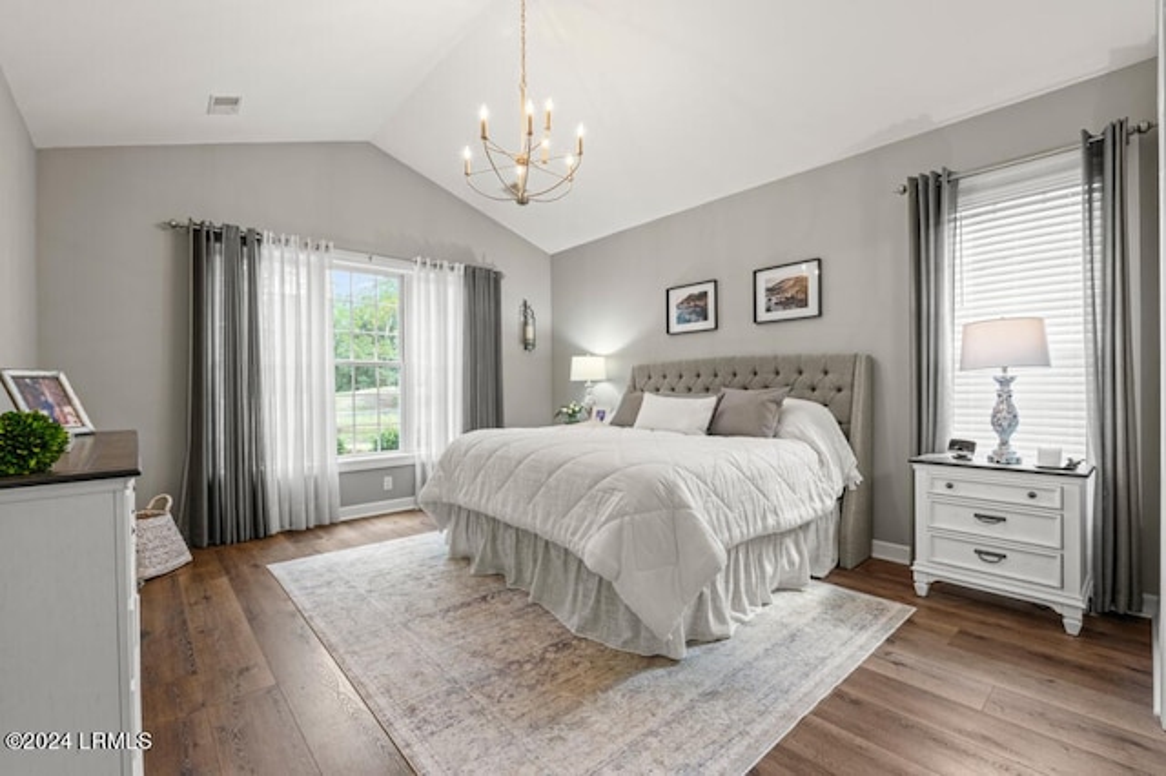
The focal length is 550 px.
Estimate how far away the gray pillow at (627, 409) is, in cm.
427.7
